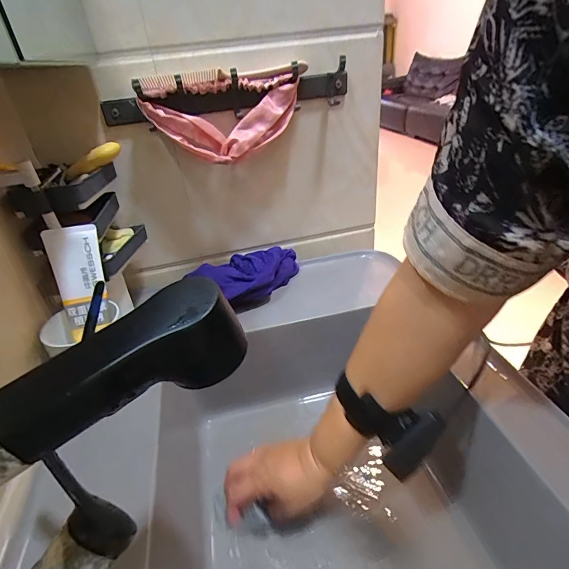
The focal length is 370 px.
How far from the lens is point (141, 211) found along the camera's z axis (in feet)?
1.839

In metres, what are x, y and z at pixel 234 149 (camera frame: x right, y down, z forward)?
(-0.067, -0.183, 0.495)

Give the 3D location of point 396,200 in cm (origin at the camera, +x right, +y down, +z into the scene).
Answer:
(19.8, -15.0, 65.0)

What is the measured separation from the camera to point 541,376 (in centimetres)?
44.1

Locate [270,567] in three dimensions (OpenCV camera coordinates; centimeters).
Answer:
(-1.4, 29.6, 38.2)

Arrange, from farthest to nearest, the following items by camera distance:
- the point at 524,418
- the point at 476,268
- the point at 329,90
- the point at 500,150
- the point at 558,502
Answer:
the point at 329,90
the point at 524,418
the point at 558,502
the point at 476,268
the point at 500,150

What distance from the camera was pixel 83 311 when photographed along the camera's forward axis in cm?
40.7

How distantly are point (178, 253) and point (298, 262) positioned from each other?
206 mm

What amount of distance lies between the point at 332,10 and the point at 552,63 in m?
0.409

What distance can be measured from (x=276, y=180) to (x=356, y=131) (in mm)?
147

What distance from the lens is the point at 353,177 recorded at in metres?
0.612

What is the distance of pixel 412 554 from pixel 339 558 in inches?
2.96

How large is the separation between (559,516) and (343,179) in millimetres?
501

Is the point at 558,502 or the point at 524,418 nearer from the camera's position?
the point at 558,502

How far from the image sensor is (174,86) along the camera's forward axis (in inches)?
17.89

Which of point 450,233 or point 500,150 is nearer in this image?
point 500,150

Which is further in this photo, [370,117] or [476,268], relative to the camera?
[370,117]

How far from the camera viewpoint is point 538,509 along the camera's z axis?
35.7 cm

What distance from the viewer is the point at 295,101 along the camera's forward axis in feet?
1.655

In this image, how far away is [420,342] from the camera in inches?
12.54

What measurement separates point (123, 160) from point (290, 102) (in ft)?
0.824

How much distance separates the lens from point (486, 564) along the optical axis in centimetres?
35.2

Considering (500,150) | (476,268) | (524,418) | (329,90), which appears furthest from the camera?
(329,90)
